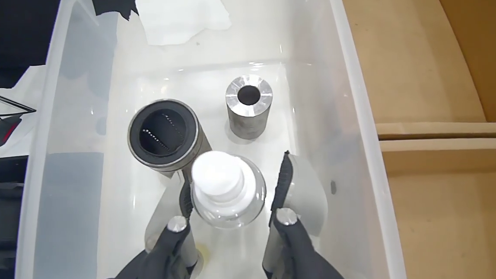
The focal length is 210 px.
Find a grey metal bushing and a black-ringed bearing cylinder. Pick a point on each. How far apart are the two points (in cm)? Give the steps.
Grey metal bushing: at (248, 104), depth ≈ 16.9 cm
Black-ringed bearing cylinder: at (164, 135), depth ≈ 16.8 cm
Gap in the image plane ≈ 7.3 cm
Depth gap = 16.9 - 16.8 = 0.1 cm
Total distance = √(gap in the image plane² + depth gap²) = √(7.3² + 0.1²) = 7.3 cm
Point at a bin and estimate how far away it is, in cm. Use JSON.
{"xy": [358, 94], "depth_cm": 11.0}
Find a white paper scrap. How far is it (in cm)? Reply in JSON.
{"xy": [181, 12], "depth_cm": 16.7}
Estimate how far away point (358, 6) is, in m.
0.24
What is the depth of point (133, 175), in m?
0.21
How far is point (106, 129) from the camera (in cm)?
21.0
